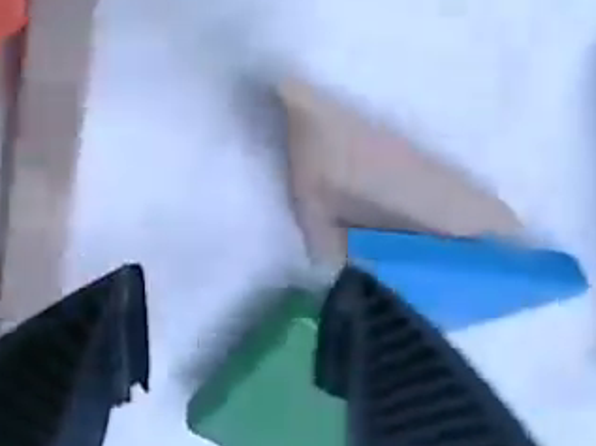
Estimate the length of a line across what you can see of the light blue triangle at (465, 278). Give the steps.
Real span ≈ 1.5 cm
Endpoints: (462, 328), (469, 239)
Span in the image = √((469 − 462)² + (328 − 239)²) = 89 px
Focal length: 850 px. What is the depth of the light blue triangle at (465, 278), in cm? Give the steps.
Distance from the camera = focal length × real span / span in the image = 850 × 1.5 / 89 = 14.3 cm
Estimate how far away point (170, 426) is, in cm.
17.2
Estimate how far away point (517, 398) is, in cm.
16.5
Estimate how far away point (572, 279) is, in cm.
13.8
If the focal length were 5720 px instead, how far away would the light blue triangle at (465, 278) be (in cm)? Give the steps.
Distance from the camera = focal length × real span / span in the image = 5720 × 1.5 / 89 = 96.4 cm
